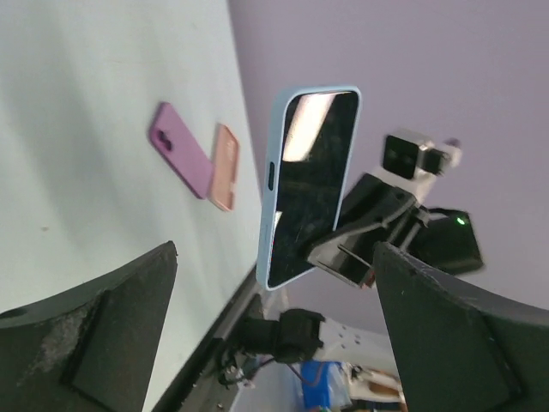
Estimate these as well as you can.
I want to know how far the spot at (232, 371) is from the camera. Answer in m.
0.562m.
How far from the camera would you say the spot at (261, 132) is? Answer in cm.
81.5cm.
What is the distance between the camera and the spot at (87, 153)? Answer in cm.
32.5cm.
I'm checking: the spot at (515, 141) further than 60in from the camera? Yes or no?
No.
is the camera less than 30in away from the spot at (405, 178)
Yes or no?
Yes.
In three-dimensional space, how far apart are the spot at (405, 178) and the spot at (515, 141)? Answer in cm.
51.8cm.
